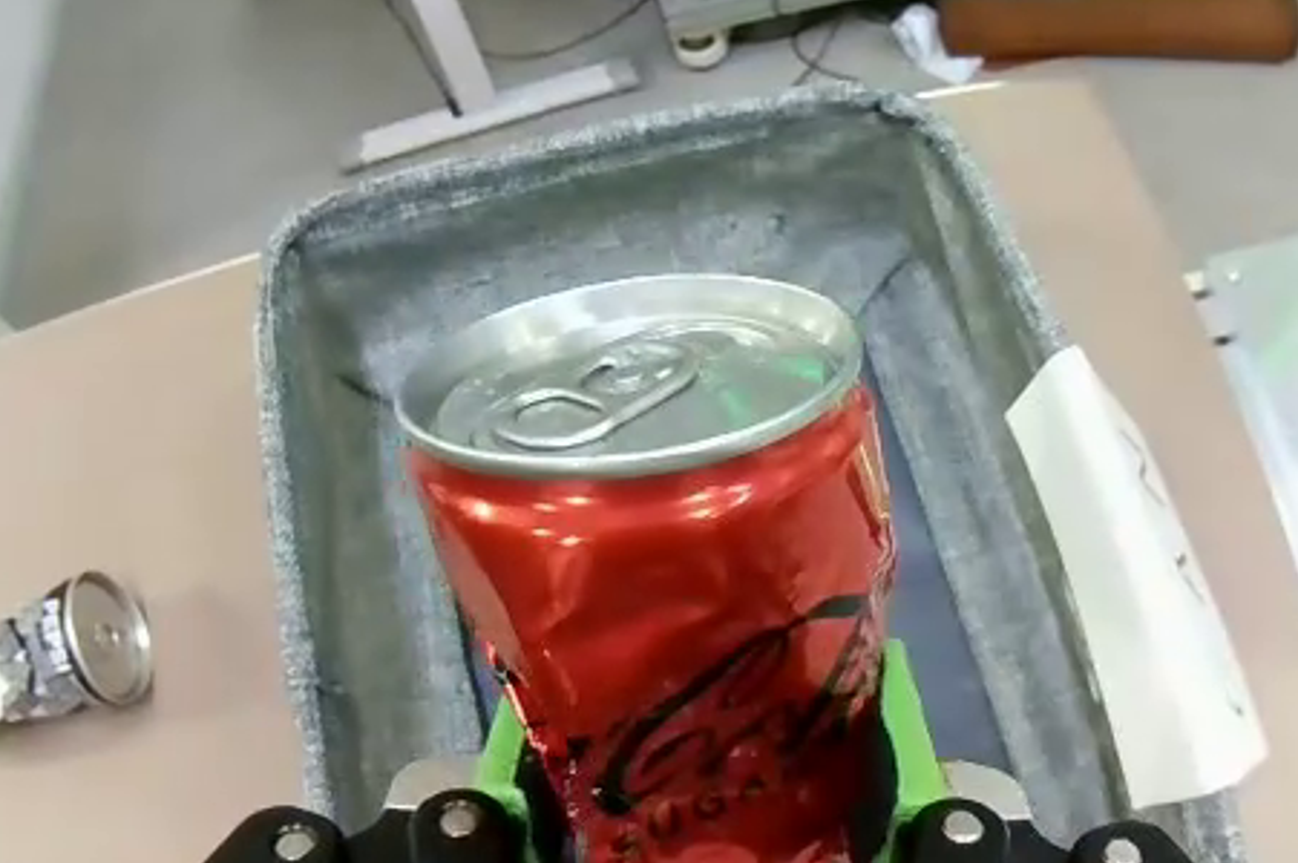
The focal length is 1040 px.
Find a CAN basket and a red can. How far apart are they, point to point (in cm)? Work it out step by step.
CAN basket: at (838, 191), depth ≈ 35.4 cm
Red can: at (651, 476), depth ≈ 10.3 cm
Difference across the image ≈ 11.6 cm
Depth difference = 35.4 − 10.3 = 25.1 cm
Distance = √(difference across the image² + depth difference²) = √(11.6² + 25.1²) = 27.7 cm
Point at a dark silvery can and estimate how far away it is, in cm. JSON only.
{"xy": [70, 651], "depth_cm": 33.6}
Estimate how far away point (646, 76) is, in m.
1.60
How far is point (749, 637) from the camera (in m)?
0.11
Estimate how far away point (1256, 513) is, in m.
0.33
